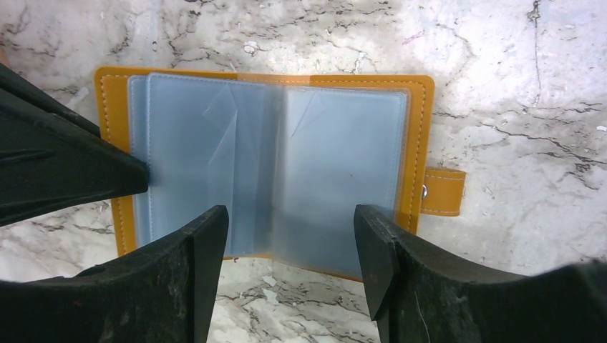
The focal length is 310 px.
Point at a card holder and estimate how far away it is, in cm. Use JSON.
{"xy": [279, 151], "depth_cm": 15.8}
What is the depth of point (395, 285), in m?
0.089
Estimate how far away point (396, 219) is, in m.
0.148
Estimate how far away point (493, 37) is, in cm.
13.8
